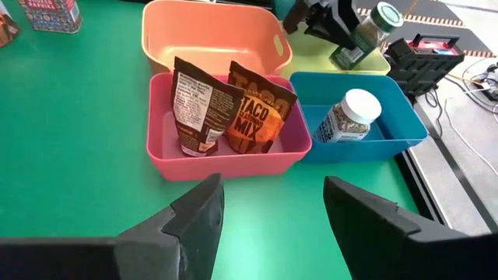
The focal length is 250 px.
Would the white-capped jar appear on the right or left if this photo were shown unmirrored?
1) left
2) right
2)
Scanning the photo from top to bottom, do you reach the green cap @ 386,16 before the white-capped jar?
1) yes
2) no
1)
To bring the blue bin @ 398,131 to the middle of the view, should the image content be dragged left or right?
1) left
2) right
1)
